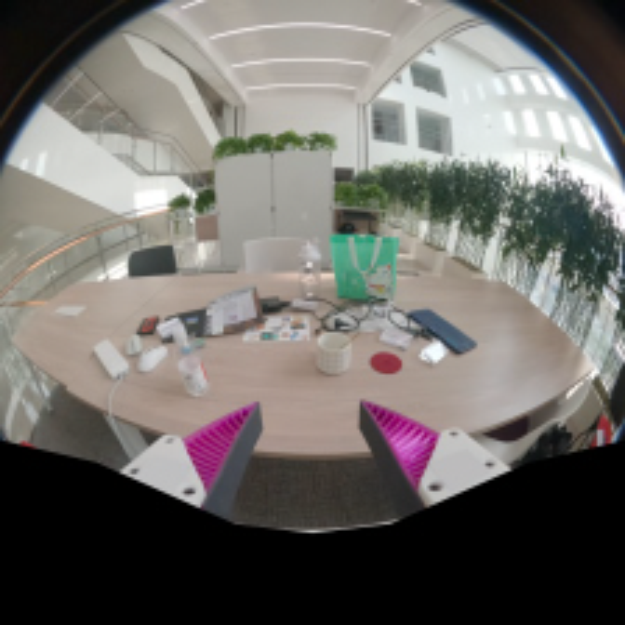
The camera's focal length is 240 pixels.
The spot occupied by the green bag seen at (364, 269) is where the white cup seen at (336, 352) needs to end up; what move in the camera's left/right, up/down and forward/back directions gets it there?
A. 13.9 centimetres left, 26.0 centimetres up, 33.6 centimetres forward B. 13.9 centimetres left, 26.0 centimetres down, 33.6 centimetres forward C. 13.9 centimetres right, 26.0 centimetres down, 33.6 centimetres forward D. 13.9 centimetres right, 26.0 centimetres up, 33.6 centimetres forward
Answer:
D. 13.9 centimetres right, 26.0 centimetres up, 33.6 centimetres forward
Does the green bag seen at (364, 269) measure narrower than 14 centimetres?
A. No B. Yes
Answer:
A. No
